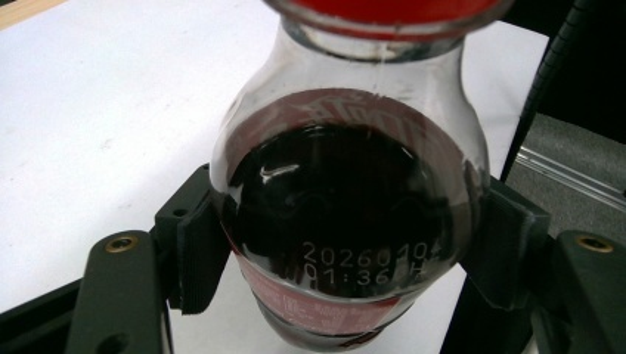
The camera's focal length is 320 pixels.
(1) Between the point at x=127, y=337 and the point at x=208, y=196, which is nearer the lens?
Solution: The point at x=127, y=337.
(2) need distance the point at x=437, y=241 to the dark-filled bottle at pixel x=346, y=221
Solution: 2 cm.
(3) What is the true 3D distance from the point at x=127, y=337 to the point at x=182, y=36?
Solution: 36 cm.
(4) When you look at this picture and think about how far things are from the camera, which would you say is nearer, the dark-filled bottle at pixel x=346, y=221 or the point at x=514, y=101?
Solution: The dark-filled bottle at pixel x=346, y=221.
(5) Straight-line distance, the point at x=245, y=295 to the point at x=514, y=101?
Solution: 29 cm.
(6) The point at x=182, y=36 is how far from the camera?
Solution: 34 cm.
